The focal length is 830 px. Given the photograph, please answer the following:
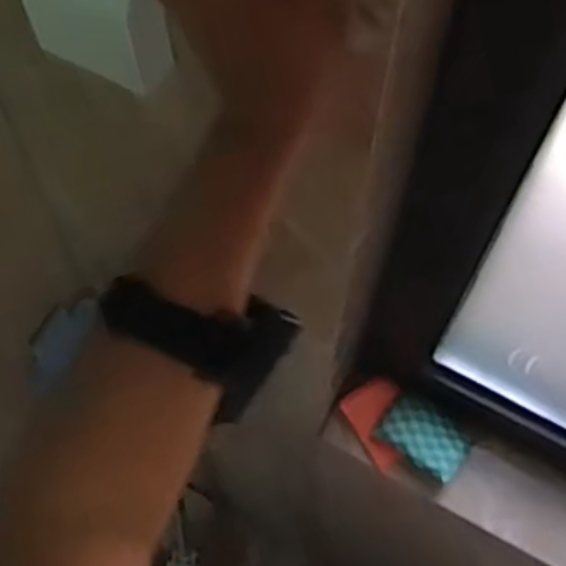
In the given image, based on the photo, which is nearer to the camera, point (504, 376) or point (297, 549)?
point (504, 376)

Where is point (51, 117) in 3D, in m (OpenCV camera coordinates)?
(-0.214, -0.153, 0.755)

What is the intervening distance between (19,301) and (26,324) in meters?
0.03

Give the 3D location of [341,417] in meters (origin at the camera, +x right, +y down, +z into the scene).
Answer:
(0.075, 0.172, 1.085)

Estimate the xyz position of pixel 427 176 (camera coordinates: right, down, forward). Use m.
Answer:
(0.140, -0.103, 0.796)

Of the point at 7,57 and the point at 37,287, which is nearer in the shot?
the point at 7,57

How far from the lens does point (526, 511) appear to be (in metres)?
1.04

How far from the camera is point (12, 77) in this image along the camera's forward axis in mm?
705

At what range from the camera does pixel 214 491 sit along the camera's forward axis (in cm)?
175.2

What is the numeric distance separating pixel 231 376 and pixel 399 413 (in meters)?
0.64

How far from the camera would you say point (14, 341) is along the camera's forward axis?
2.909 feet

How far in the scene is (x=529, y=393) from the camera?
100.2 cm

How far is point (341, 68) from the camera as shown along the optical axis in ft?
1.35

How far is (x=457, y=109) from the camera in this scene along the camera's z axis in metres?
0.73

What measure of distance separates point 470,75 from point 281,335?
1.124 feet

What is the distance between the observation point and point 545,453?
1.03 meters

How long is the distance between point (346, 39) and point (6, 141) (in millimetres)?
444

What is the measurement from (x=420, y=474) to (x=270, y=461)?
2.146 ft

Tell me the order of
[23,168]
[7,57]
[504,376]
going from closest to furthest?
[7,57] → [23,168] → [504,376]

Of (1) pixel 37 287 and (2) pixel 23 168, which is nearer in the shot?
(2) pixel 23 168

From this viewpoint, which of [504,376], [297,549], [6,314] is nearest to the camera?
[6,314]

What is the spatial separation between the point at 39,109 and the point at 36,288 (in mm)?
209

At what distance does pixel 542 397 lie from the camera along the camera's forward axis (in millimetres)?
1001
